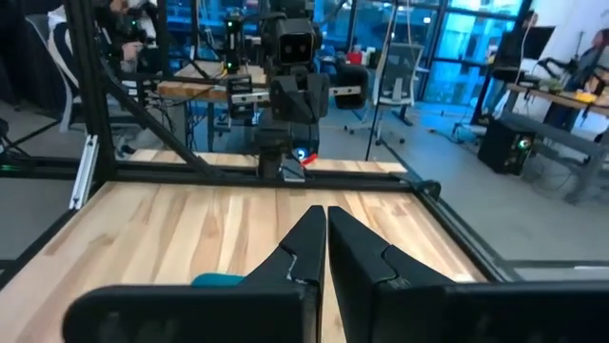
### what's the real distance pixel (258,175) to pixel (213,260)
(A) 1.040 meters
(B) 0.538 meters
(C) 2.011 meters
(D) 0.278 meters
(D)

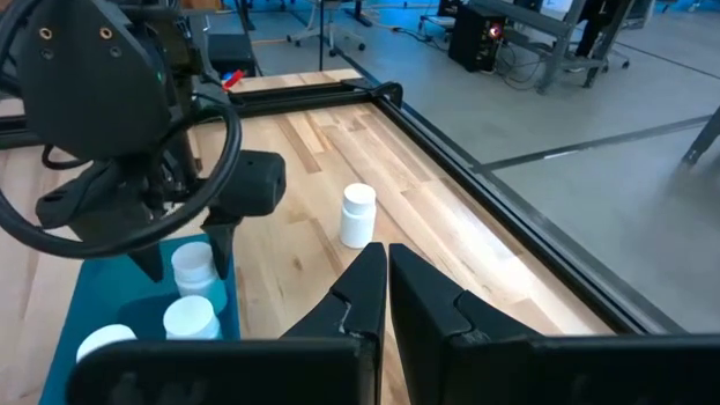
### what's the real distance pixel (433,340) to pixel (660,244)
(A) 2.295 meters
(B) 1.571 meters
(A)

